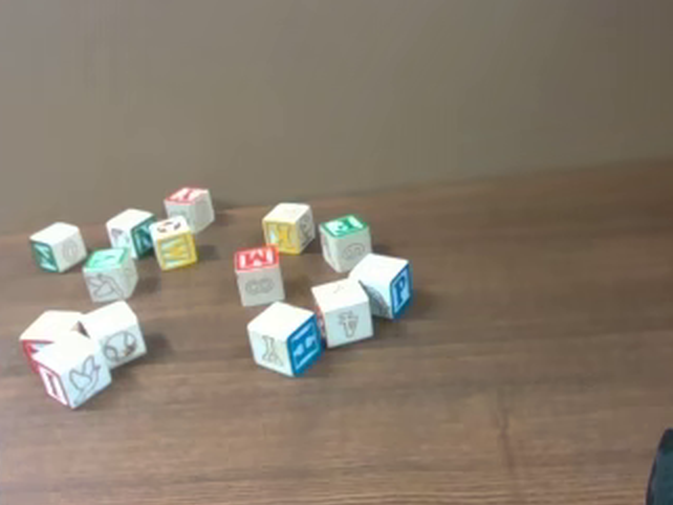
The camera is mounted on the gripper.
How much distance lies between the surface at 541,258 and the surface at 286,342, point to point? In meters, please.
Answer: Best guess: 0.206 m.
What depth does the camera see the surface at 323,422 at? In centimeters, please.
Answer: Around 37.6 cm.
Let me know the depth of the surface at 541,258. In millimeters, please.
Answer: That's 494 mm.
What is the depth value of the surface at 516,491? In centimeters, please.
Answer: Around 32.1 cm.
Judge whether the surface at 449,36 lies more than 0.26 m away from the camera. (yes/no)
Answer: yes
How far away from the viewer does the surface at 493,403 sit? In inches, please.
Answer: About 14.6 in from the camera.
